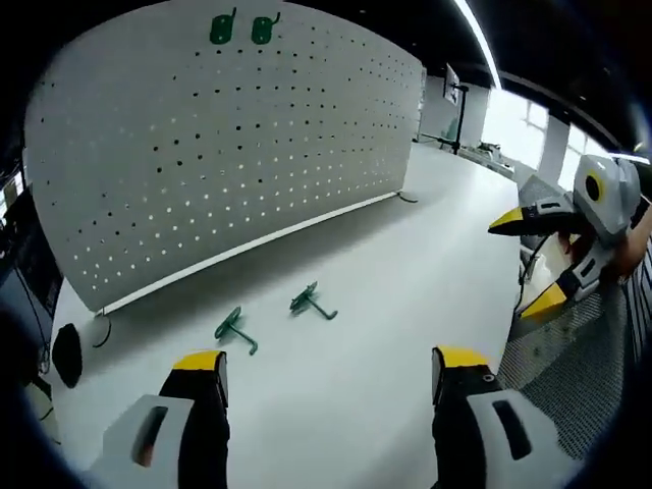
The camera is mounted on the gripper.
Input: Which object lies further away from the lens, pixel (x=188, y=94) or pixel (x=234, y=300)?
Output: pixel (x=234, y=300)
Input: Checking: how far is pixel (x=374, y=325) from my camera right now?
Output: approx. 23 cm
Input: Find the depth of pixel (x=454, y=274).
Output: approx. 30 cm
